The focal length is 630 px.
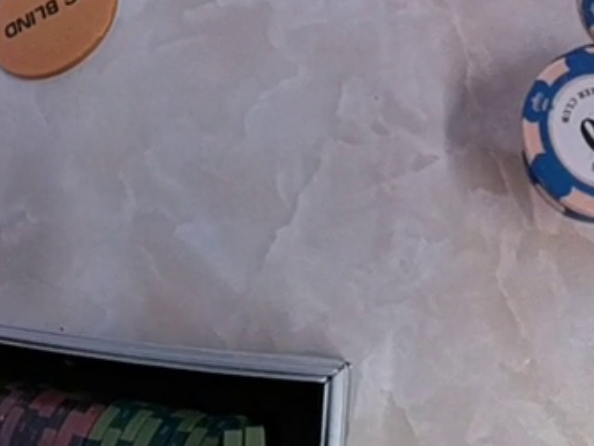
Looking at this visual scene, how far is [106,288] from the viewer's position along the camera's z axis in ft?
0.552

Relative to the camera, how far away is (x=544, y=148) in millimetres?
133

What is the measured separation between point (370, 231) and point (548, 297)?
50 mm

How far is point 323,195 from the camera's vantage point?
16.6 cm

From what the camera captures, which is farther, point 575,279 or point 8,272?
point 8,272

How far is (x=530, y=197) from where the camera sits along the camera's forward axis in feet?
0.520

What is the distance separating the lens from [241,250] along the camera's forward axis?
16.6 cm

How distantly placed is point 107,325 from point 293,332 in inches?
2.01

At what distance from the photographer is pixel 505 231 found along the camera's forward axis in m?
0.158

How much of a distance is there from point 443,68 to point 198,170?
7.4 cm

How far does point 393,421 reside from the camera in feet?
0.495

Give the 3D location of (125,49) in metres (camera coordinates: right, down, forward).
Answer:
(-0.052, -0.054, 0.185)

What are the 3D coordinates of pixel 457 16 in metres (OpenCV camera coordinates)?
(0.047, -0.059, 0.172)

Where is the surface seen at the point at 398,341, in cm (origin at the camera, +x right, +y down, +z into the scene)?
(2.6, 3.0, 15.5)

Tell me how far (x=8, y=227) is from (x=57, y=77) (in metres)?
0.050

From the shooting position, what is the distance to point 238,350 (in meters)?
0.160

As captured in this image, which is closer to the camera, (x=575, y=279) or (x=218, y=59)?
(x=575, y=279)

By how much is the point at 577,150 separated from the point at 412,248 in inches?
1.93

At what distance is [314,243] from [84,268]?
0.065 m

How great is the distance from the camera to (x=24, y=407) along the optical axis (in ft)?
0.412

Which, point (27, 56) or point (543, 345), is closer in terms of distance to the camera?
point (543, 345)
